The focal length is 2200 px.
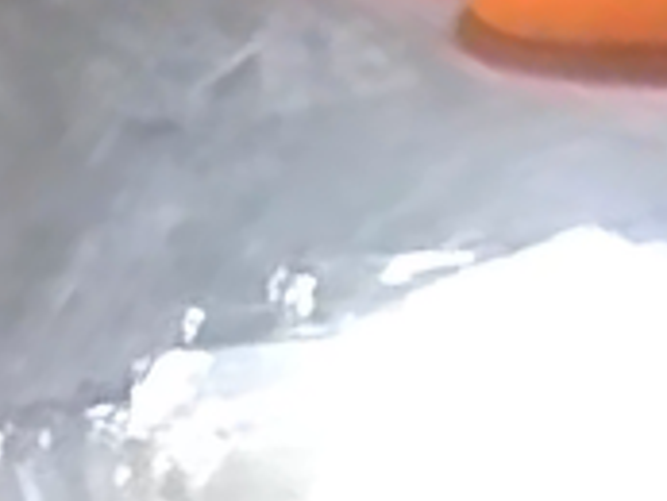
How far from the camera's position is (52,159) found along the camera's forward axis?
0.646 meters

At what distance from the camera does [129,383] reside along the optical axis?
23.82 inches

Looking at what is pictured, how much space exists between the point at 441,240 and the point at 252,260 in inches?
2.19

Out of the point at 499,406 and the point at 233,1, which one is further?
the point at 233,1

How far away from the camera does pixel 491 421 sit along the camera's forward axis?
0.598 metres

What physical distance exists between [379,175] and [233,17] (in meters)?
0.071

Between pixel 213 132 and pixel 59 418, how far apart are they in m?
0.101

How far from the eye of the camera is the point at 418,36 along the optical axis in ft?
2.229

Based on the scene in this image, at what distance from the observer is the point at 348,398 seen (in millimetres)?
599

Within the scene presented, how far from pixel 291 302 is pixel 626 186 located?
0.356ft

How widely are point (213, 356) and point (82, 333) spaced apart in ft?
0.141

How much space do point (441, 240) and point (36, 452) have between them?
13.4cm

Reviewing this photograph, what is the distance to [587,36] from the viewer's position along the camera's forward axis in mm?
665

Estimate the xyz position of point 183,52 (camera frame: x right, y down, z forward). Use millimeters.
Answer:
(-46, -60, 666)

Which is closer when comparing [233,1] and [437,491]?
[437,491]

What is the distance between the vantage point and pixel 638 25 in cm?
66.1

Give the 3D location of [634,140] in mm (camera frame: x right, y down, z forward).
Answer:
(90, -33, 662)

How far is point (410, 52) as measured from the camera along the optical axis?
67.6cm

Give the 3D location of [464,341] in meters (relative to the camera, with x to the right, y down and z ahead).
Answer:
(0.037, 0.025, 0.618)

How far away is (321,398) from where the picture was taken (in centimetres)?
59.6
